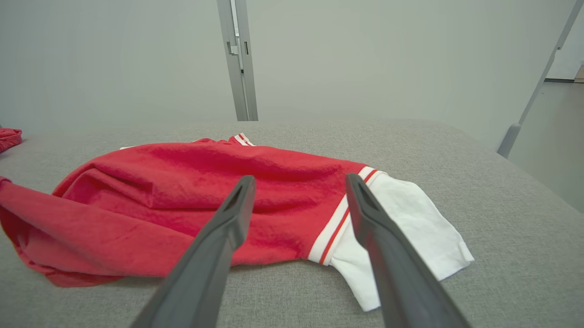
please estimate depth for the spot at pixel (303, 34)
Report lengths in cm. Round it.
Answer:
Estimated at 67 centimetres.
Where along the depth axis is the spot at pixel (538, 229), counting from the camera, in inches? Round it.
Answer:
9 inches from the camera.
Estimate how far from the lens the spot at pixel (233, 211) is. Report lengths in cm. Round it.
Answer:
It's 9 centimetres away.
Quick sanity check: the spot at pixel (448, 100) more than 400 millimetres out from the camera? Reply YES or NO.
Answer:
YES.
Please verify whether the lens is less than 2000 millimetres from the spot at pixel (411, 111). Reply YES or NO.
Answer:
YES.
